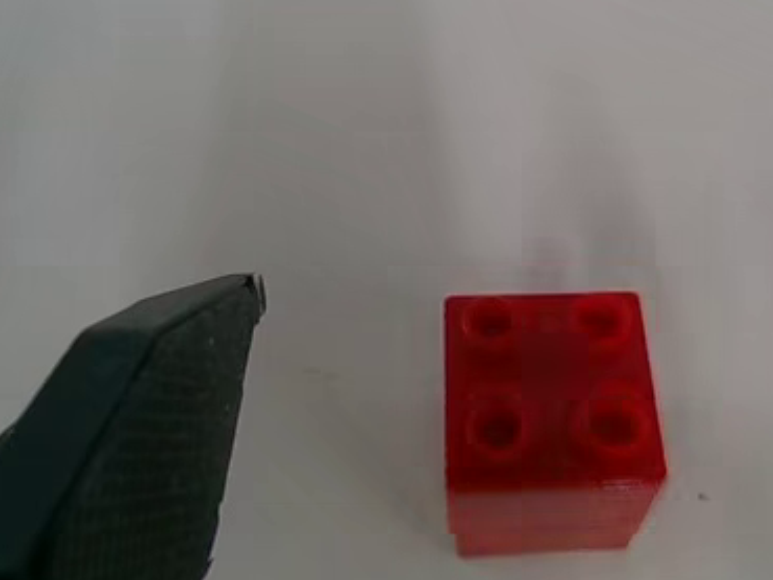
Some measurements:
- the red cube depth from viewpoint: 116mm
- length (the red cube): 43mm
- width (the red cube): 30mm
